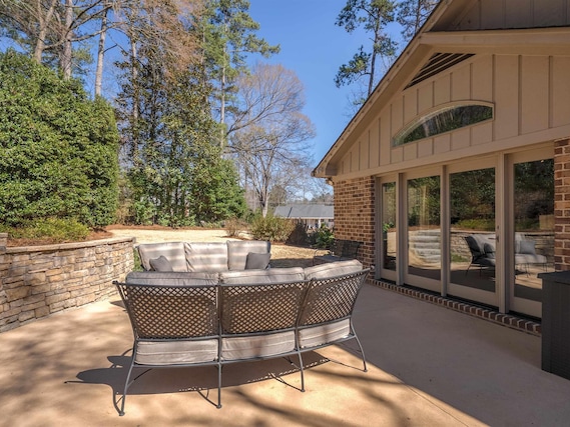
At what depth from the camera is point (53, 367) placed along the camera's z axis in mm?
3055

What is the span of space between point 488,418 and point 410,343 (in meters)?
1.32

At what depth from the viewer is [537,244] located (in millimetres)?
4040

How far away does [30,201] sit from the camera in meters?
5.63

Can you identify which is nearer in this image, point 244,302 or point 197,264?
point 244,302

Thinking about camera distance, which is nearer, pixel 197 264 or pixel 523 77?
pixel 523 77

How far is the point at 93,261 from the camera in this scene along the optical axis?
5.28 m

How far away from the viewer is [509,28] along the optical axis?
13.2ft

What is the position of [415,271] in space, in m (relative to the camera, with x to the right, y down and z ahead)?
(2.26, 1.01, 5.82)

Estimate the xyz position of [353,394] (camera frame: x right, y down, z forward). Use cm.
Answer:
(53, 140, 259)

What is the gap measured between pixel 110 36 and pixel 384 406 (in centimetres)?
1739

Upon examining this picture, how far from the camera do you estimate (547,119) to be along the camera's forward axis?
3.72 meters

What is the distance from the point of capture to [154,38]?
1217cm

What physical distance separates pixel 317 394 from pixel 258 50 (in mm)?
21916

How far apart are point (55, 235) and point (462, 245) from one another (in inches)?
240

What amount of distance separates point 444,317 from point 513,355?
1204mm

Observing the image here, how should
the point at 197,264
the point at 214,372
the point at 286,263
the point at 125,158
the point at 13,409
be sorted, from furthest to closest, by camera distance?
the point at 125,158
the point at 286,263
the point at 197,264
the point at 214,372
the point at 13,409

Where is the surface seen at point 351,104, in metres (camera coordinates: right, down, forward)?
(3.39, -5.60, 17.24)

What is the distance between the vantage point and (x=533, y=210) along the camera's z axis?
4079 millimetres

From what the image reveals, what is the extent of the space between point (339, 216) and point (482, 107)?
372 centimetres

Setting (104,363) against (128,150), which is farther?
(128,150)

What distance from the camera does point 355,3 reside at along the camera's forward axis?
49.0 feet

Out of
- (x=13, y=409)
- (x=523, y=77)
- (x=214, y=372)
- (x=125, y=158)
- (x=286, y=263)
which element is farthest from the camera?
(x=125, y=158)
